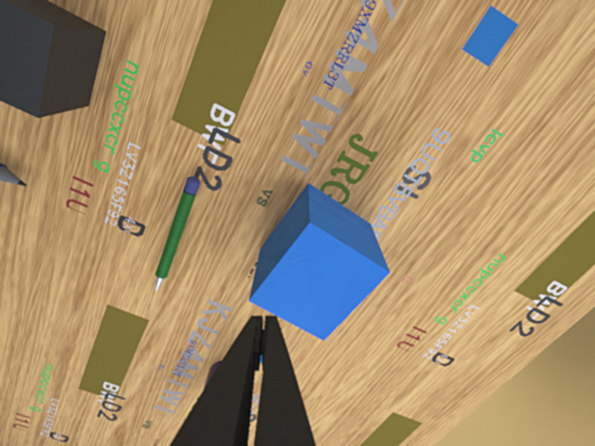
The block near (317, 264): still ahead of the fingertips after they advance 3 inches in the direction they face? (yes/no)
no
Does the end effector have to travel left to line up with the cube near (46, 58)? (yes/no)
yes
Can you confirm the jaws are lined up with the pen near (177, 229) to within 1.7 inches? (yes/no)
no
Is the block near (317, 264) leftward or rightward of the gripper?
right
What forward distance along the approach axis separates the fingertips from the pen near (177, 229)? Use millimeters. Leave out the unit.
91
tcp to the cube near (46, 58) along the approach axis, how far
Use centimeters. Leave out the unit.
5.8
